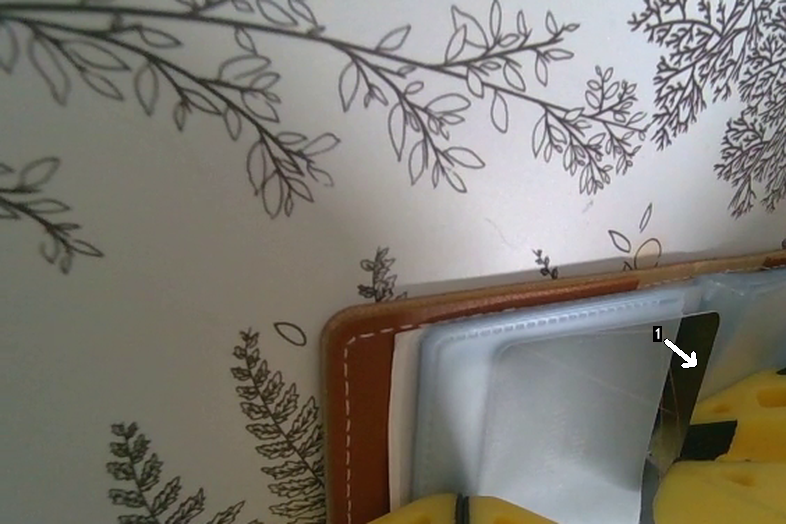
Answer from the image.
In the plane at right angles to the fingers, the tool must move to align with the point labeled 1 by 4.9 centimeters to the right and 1.5 centimeters up.
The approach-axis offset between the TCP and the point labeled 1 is 2.8 centimeters.
